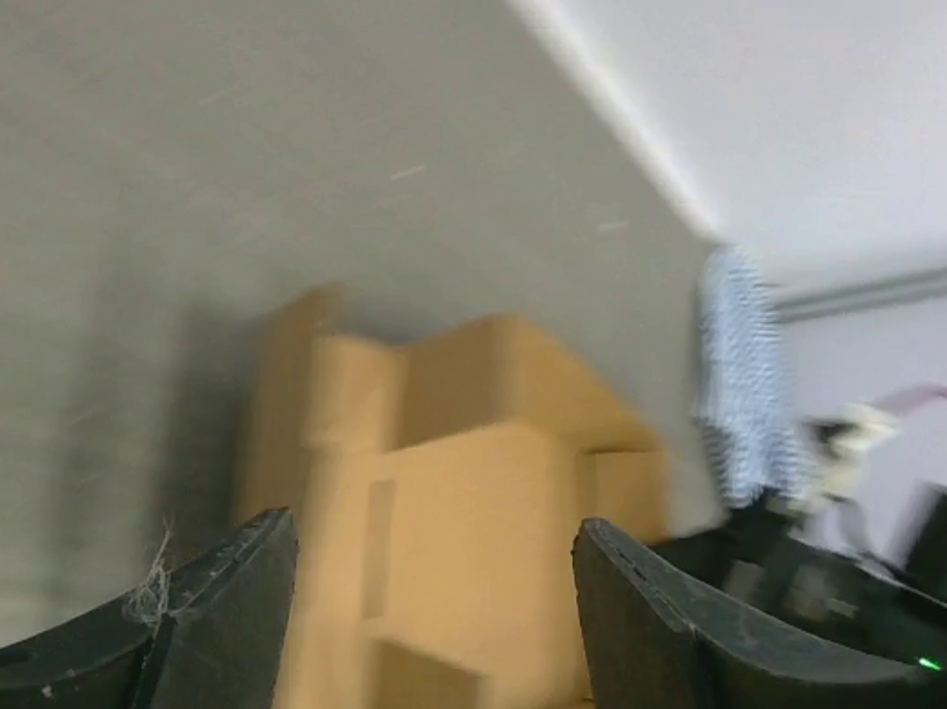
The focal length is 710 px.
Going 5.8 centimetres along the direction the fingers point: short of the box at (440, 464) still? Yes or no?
Yes
